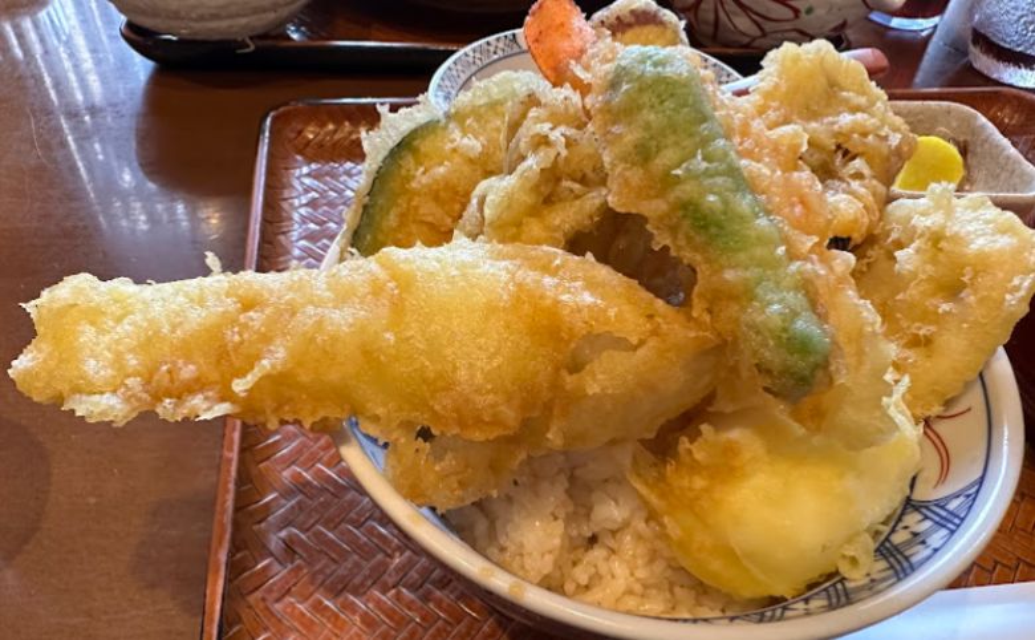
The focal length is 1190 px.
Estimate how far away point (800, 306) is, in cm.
26.8
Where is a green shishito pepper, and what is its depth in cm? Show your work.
Position in the image: (706, 211)
Edges: (619, 55), (810, 389)
Size in the image = √((810 − 619)² + (389 − 55)²) = 385 px
True size ≈ 9.0 cm
Depth = focal length × true size / size in the image = 1190 × 9.0 / 385 = 27.8 cm
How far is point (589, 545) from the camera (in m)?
0.323
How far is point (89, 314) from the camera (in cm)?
28.0
